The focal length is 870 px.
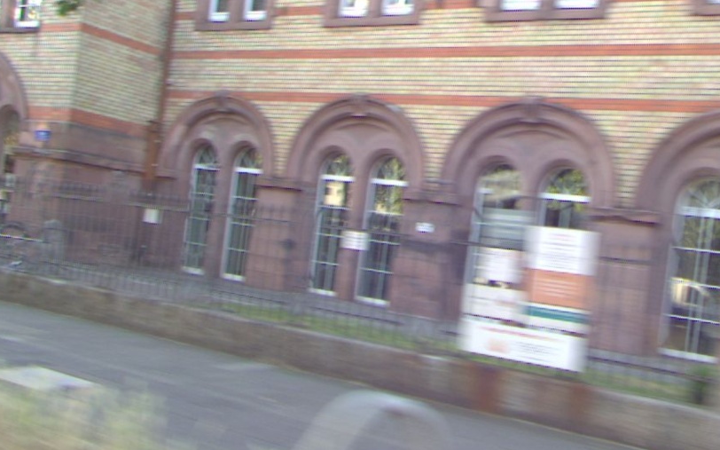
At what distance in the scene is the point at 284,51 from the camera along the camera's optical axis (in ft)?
55.9

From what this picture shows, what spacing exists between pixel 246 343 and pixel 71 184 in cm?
1008

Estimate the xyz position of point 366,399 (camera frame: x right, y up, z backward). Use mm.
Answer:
(66, -1353, -7024)

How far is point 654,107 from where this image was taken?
40.6ft

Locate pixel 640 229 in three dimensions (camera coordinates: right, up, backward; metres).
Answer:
(4.08, -0.05, -12.32)

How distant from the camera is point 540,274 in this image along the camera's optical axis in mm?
6758

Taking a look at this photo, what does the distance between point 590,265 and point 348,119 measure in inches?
394

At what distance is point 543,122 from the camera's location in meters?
13.5

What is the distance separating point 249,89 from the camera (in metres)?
17.5

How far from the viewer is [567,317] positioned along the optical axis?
6549 mm

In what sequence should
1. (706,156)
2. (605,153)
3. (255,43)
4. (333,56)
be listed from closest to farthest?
1. (706,156)
2. (605,153)
3. (333,56)
4. (255,43)

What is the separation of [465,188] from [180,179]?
6.88 metres

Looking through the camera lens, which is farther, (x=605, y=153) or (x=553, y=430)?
(x=605, y=153)

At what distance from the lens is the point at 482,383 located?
6.91 m

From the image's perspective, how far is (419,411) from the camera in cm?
676

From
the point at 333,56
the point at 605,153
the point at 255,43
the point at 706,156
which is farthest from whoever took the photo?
the point at 255,43

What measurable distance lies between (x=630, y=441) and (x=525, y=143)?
8288 mm

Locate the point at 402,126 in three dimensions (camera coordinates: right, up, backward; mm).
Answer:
(765, 1617, -15176)

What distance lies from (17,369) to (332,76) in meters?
10.2

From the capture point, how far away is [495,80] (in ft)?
46.4

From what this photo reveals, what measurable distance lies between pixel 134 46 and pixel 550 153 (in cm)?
923

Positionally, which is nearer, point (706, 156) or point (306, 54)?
point (706, 156)
